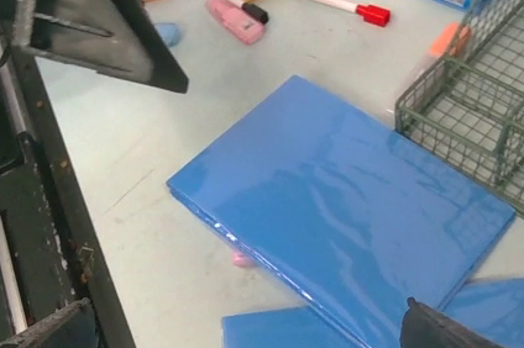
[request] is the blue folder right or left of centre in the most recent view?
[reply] Right
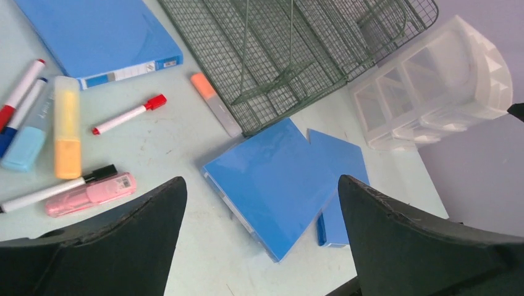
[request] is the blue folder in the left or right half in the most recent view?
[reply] Left
